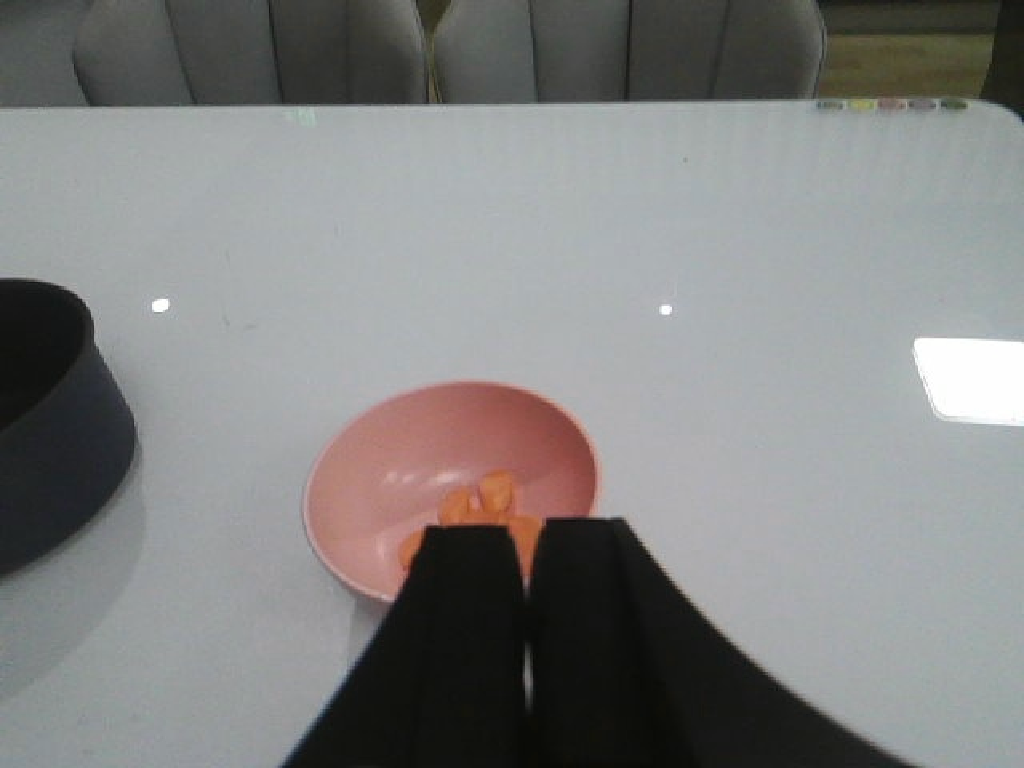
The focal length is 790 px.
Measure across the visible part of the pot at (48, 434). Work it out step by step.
Actual size ≈ 13.3 cm
Edges: (68, 292), (68, 538)
Apparent size = 538 - 292 = 246 px
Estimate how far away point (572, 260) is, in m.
0.59
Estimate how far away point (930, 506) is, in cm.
40.2
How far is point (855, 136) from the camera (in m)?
0.71
